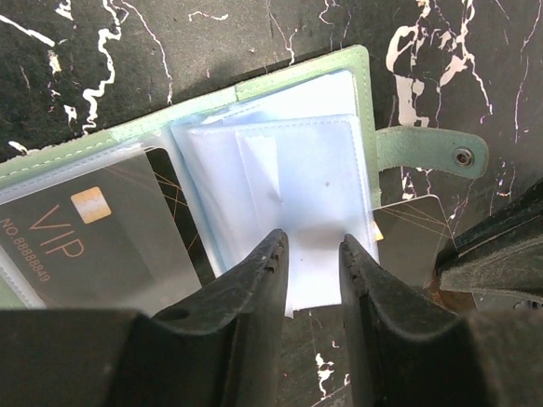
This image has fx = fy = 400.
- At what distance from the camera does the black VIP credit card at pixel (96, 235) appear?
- 0.132 m.
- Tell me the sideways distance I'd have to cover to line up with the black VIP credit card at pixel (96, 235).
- 0.071 m to the left.
